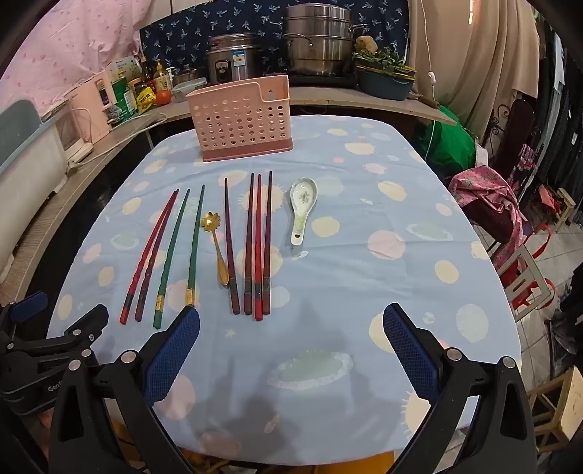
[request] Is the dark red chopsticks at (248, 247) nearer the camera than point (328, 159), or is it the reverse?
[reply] dark red chopsticks at (248, 247)
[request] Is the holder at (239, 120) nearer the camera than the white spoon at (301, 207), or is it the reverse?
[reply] white spoon
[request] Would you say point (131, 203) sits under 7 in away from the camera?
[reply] nope
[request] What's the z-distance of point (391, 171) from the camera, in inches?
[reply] 14.4
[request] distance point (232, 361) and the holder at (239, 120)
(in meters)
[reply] 0.379
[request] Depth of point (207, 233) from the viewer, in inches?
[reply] 11.3
